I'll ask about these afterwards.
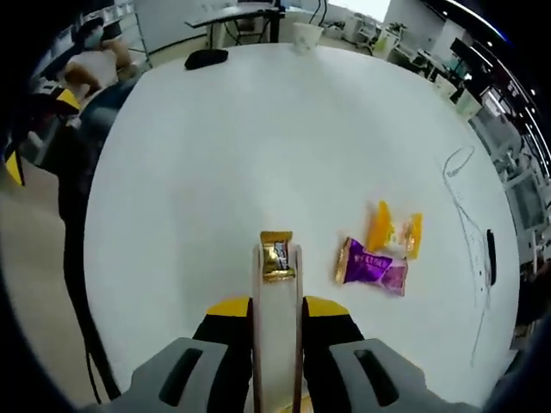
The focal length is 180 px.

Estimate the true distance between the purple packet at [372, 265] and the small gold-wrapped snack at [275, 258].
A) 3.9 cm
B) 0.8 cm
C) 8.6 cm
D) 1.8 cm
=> C
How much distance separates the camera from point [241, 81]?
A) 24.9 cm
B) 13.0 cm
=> A
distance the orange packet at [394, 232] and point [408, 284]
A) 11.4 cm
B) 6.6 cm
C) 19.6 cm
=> B
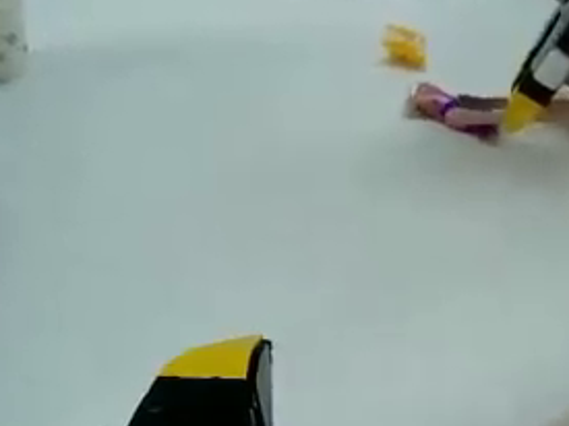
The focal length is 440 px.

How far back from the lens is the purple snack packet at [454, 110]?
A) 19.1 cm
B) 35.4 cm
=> B
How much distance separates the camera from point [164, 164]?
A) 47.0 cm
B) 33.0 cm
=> B
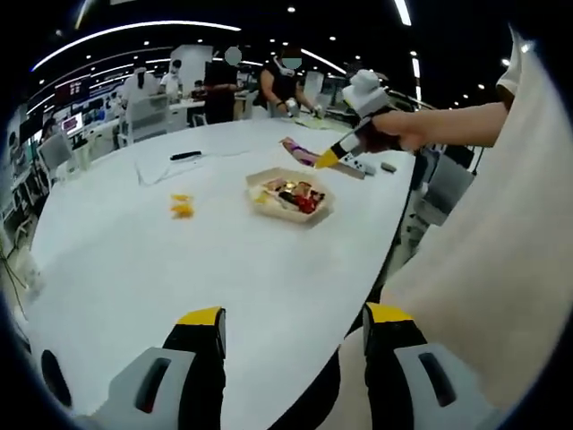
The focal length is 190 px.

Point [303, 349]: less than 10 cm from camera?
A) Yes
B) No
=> B
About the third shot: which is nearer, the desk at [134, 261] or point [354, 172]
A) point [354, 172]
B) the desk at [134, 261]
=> B
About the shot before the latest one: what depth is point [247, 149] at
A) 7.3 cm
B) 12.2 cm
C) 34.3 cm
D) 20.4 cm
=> C
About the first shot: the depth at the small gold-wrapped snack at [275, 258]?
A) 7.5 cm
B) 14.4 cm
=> B
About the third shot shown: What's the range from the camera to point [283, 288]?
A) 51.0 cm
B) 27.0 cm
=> B
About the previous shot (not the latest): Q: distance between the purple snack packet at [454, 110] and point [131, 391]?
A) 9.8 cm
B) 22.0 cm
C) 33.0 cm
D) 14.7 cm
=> C
